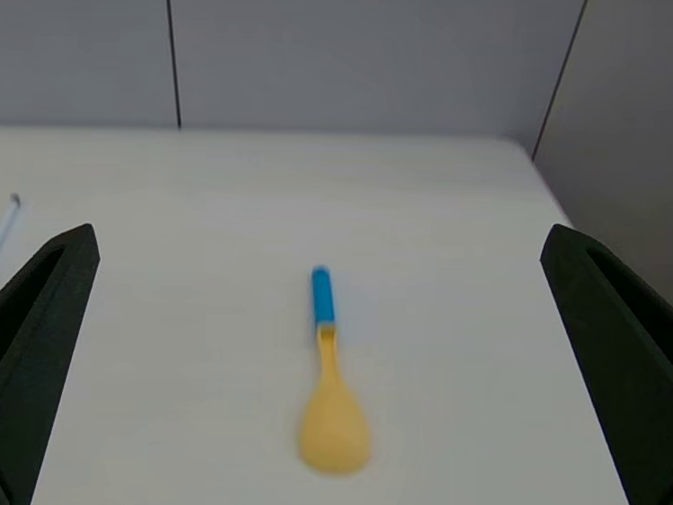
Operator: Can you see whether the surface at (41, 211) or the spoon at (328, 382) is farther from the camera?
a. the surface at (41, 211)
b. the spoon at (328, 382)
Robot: a. the surface at (41, 211)
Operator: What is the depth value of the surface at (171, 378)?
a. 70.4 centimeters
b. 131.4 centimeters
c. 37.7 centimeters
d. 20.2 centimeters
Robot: c. 37.7 centimeters
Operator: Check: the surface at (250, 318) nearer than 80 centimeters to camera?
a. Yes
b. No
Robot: a. Yes
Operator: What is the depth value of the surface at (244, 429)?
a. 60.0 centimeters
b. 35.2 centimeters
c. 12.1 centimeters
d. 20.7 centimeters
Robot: b. 35.2 centimeters
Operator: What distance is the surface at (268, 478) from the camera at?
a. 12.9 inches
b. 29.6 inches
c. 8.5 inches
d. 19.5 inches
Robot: a. 12.9 inches
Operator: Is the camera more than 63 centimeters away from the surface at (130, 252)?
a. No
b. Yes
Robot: a. No
